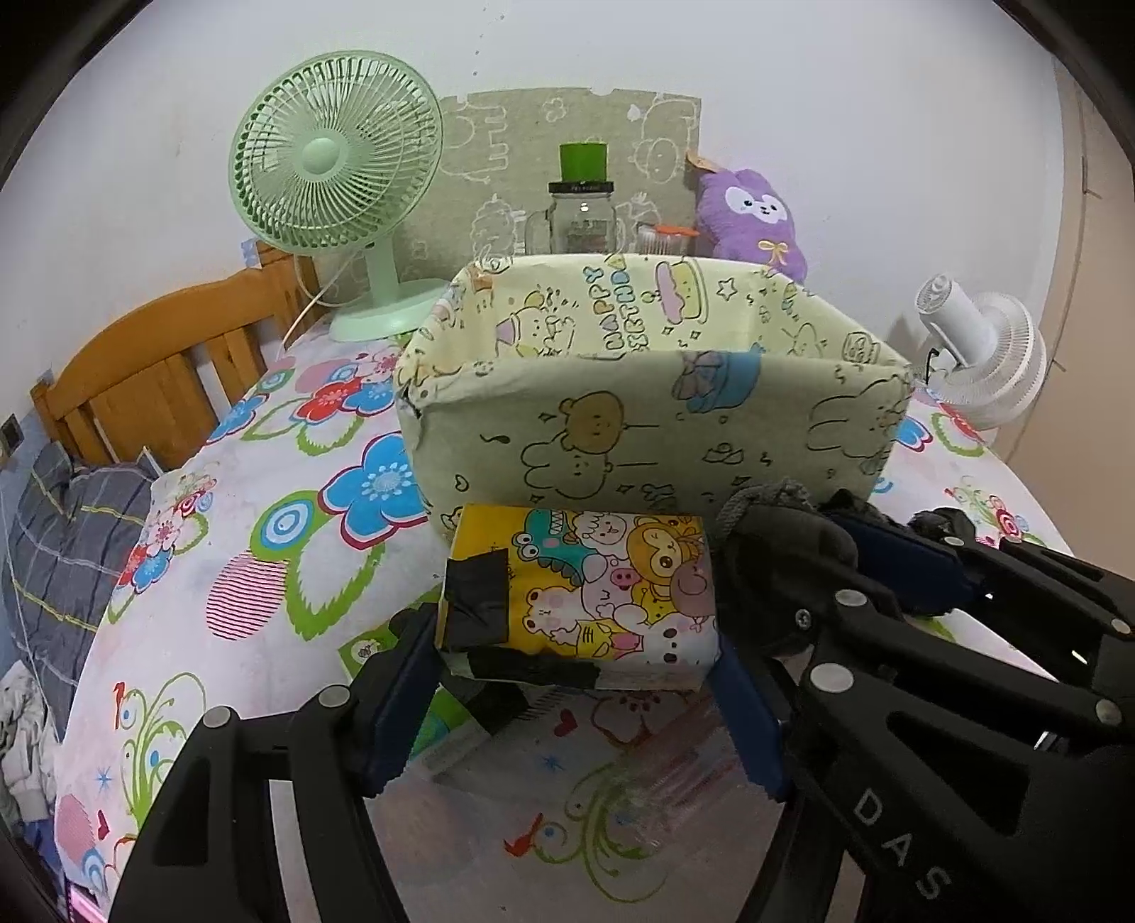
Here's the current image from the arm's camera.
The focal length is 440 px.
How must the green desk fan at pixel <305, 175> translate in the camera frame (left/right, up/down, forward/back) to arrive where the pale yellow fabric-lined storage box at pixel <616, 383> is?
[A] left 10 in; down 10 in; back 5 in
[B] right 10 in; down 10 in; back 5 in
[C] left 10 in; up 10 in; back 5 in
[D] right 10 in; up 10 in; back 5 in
B
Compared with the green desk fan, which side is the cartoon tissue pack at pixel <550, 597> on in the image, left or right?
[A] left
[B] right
B
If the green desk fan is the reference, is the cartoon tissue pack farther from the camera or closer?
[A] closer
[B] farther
A
